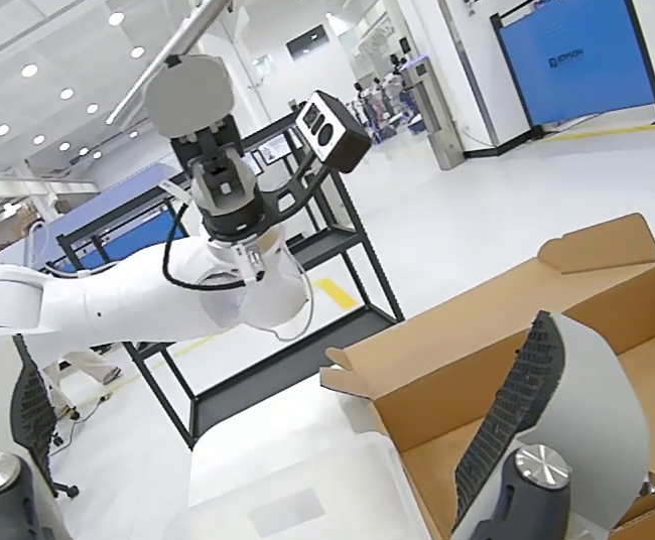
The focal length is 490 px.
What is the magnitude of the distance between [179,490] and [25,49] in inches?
210.05

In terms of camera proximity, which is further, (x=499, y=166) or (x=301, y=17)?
(x=301, y=17)

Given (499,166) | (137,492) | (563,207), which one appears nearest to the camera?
(137,492)

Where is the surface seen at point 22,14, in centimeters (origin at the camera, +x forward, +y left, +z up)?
(467.7, 302.9, 251.5)

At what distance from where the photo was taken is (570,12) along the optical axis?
148.02 inches

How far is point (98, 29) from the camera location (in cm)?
560.1

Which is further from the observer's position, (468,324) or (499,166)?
(499,166)

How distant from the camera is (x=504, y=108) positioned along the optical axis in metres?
4.35

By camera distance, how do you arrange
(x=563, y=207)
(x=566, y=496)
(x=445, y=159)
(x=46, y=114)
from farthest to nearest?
(x=46, y=114)
(x=445, y=159)
(x=563, y=207)
(x=566, y=496)

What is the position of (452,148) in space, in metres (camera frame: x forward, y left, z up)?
(4.875, -1.137, 1.129)

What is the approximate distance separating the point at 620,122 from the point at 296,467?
173.29 inches

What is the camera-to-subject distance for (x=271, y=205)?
1.370 feet

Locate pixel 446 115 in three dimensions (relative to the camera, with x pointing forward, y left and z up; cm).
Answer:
(479.3, -106.1, 142.0)

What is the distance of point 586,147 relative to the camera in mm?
3745

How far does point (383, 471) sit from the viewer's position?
14.54 inches

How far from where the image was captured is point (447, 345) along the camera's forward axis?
577 mm

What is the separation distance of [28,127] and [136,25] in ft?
5.78

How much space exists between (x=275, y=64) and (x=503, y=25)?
9.135 feet

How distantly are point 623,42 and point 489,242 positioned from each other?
6.220ft

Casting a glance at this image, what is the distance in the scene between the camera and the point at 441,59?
4.35 meters

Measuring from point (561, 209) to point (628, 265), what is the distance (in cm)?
258.3

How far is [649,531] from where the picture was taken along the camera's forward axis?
0.870 feet
